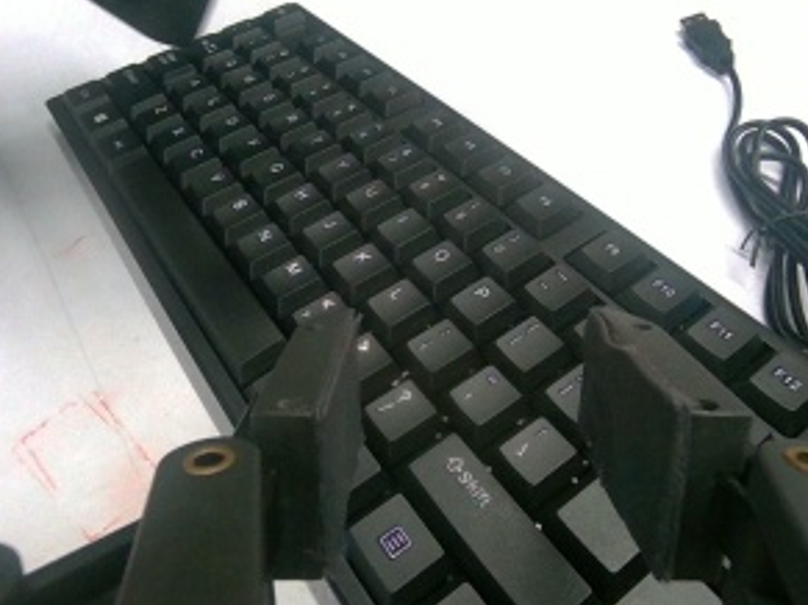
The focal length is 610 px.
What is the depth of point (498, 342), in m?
0.157
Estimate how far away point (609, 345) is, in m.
0.089
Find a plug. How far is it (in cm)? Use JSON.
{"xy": [706, 43], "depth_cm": 27.8}
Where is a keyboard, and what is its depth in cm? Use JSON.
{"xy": [306, 192], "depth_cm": 20.0}
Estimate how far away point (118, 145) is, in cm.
22.9
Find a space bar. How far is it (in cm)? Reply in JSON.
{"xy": [245, 337], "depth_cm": 16.7}
